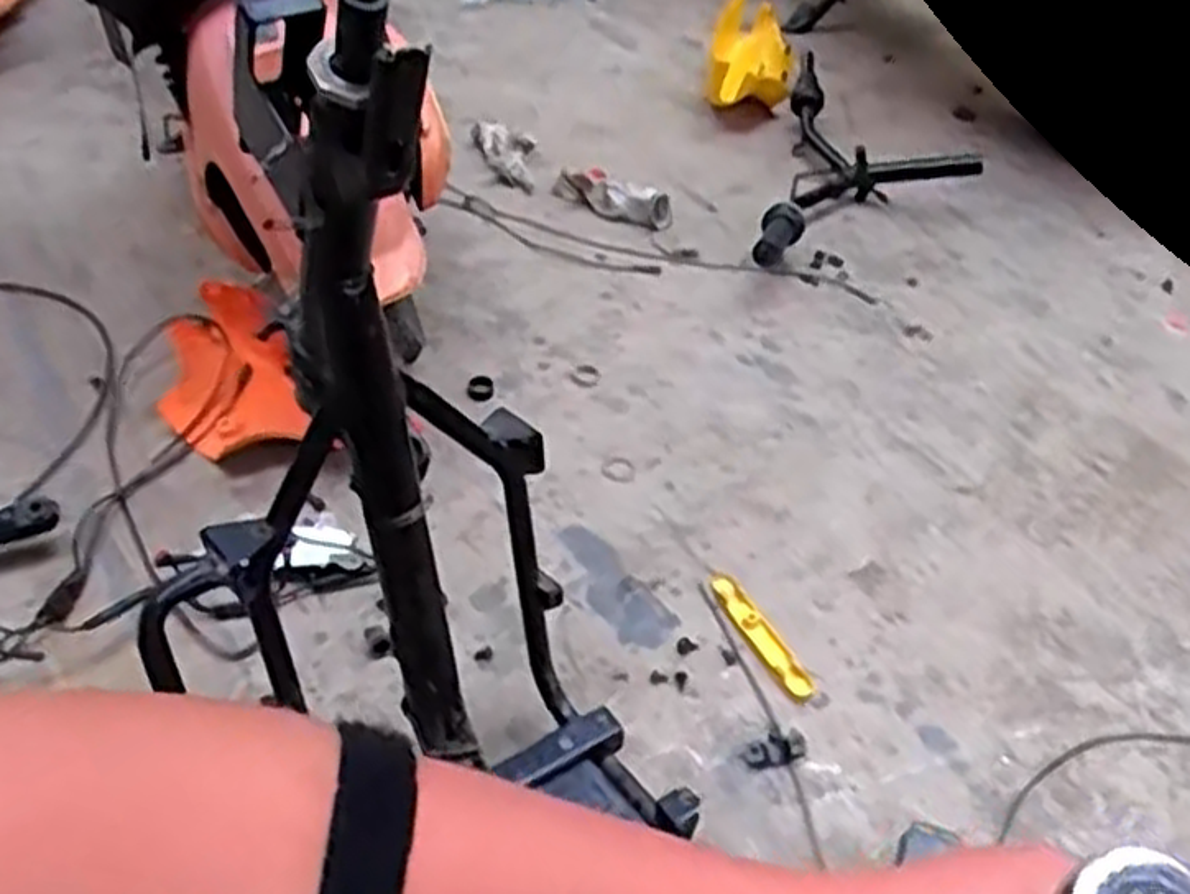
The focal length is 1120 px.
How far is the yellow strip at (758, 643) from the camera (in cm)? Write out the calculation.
Edge pixels: (713, 573), (810, 700)
True size ≈ 14.6 cm
Size in the image = sqrt((810 - 713)^2 + (700 - 573)^2) = 160 px
Distance = focal length * true size / size in the image = 1120 * 14.6 / 160 = 102.2 cm
